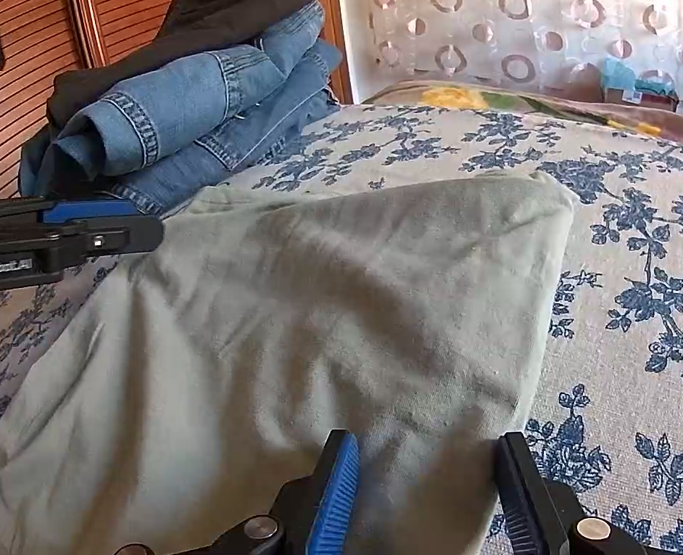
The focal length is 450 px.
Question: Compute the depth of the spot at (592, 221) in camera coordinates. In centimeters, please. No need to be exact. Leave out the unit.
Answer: 21

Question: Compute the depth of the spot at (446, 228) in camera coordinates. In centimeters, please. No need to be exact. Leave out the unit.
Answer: 18

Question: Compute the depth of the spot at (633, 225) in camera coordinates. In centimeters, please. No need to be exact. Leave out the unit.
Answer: 20

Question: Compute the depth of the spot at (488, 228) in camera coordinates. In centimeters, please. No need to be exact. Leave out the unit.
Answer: 18

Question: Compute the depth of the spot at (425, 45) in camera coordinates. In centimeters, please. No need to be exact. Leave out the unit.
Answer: 196

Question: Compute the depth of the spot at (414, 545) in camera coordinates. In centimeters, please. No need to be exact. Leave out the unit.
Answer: 10

